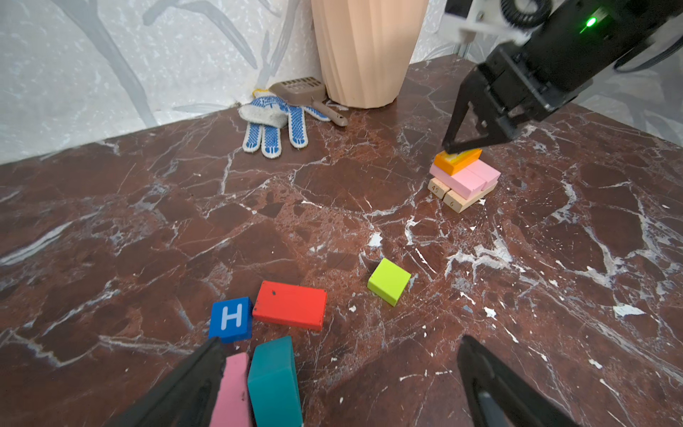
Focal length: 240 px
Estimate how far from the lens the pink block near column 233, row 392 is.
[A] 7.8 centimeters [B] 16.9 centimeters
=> B
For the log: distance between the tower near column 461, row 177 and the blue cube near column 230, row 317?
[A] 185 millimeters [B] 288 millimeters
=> B
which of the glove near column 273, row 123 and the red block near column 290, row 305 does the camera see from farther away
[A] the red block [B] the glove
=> B
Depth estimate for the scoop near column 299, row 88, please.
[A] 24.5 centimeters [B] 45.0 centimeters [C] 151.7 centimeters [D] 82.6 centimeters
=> B
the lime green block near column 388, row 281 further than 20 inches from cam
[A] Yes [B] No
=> B
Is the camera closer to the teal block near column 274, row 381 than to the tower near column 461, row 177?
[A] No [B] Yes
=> B
